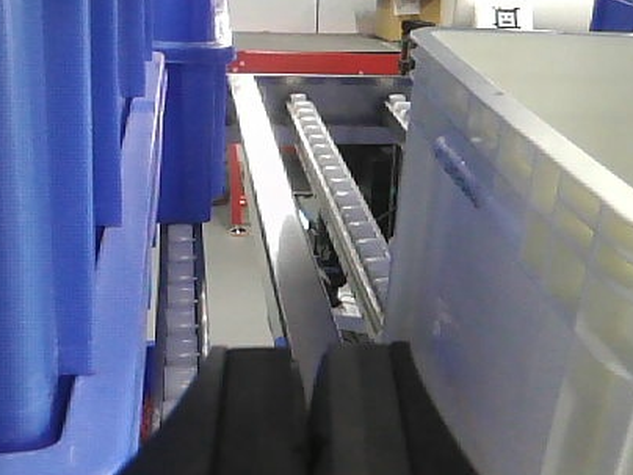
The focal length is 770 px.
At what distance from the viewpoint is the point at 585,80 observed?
1.555 feet

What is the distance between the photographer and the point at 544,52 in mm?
463

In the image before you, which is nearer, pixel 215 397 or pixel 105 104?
pixel 215 397

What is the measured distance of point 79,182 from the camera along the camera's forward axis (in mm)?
216

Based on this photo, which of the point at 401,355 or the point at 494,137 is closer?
the point at 401,355

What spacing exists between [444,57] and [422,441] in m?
0.335

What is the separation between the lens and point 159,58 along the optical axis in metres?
0.580

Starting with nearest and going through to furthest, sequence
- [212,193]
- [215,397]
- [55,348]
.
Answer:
[215,397] < [55,348] < [212,193]

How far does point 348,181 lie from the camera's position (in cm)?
83.6

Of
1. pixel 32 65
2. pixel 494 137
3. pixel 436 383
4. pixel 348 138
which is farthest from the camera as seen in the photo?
pixel 348 138

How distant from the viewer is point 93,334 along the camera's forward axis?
0.764ft

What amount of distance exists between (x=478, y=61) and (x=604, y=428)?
0.854 ft

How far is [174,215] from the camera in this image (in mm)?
692

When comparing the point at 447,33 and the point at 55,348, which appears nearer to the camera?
the point at 55,348

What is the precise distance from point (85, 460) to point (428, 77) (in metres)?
0.285

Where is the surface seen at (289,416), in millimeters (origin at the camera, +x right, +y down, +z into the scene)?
(-4, 23, 101)

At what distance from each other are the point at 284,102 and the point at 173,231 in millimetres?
432

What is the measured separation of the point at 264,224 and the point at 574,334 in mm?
417

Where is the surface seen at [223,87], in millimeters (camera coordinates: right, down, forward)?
(-82, -133, 675)

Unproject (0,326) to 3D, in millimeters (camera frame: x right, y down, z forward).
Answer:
(-79, 22, 194)

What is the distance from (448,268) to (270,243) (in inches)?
9.67

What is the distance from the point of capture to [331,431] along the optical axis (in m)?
0.094

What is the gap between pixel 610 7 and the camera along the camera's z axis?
0.973 metres
